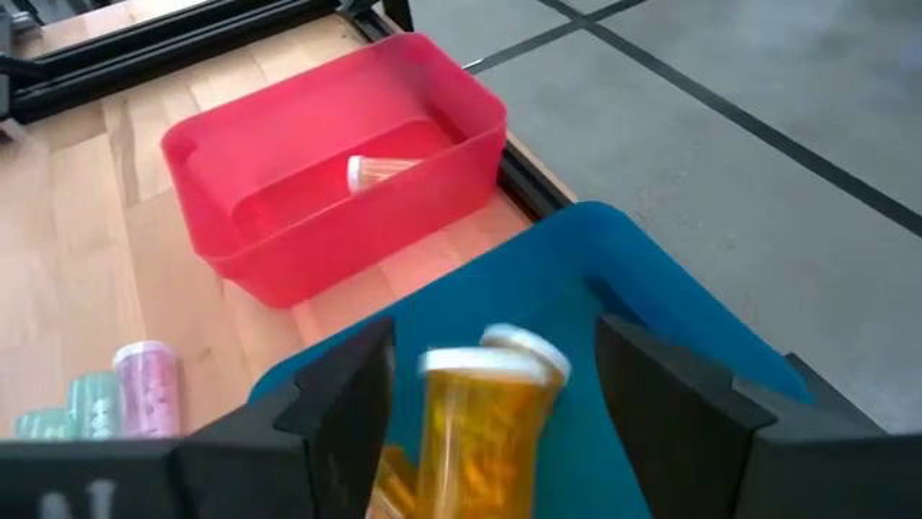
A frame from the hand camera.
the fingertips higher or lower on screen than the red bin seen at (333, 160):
lower
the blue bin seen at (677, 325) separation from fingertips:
5 inches
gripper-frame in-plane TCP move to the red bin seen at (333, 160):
4 inches to the left, 0 inches up
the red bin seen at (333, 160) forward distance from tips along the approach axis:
10 inches
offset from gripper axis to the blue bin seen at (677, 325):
3 inches to the right, 2 inches down
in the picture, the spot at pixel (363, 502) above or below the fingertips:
below
